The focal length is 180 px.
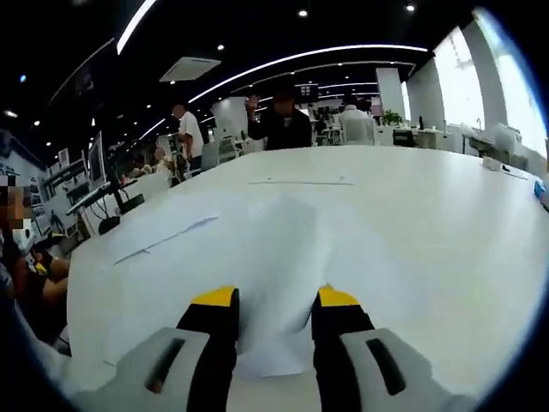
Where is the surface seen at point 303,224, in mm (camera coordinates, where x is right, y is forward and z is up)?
(41, 258, -23)

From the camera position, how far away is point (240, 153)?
354.2 cm

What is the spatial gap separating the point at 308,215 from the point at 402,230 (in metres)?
0.146

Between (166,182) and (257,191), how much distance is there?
7.103ft

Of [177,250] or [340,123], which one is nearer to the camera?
[177,250]

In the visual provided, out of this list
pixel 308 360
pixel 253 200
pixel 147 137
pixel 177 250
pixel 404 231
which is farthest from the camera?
pixel 147 137

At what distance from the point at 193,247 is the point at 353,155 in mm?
596

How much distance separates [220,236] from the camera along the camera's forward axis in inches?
10.68

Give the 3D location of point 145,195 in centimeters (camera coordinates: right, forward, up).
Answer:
(-155.0, 176.5, 15.9)

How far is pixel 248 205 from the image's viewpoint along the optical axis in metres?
0.359

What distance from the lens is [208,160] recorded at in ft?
7.540

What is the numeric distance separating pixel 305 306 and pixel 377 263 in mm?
87

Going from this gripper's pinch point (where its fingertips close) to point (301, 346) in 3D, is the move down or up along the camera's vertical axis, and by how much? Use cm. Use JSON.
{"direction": "down", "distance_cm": 4.6}

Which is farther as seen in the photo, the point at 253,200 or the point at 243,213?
the point at 253,200

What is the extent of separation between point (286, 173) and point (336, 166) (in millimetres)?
152

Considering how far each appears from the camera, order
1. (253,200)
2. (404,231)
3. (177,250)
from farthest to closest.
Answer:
(253,200) → (177,250) → (404,231)

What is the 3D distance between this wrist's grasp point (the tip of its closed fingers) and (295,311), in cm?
3.3

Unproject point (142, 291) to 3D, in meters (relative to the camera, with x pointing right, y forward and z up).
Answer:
(-0.174, 0.173, -0.109)

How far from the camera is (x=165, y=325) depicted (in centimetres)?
12.8

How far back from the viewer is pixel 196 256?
0.763 ft

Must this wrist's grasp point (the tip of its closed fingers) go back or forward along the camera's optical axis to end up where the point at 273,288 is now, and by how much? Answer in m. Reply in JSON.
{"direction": "forward", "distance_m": 0.035}

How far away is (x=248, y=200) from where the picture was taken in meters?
0.386

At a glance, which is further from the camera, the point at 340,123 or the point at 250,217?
the point at 340,123

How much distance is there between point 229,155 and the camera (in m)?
3.412

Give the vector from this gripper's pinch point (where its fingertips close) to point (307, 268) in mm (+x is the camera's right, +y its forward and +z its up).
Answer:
(23, 52, -7)

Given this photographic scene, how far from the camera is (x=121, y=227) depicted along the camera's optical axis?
0.407 metres

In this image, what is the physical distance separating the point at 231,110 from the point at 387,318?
247.03 inches
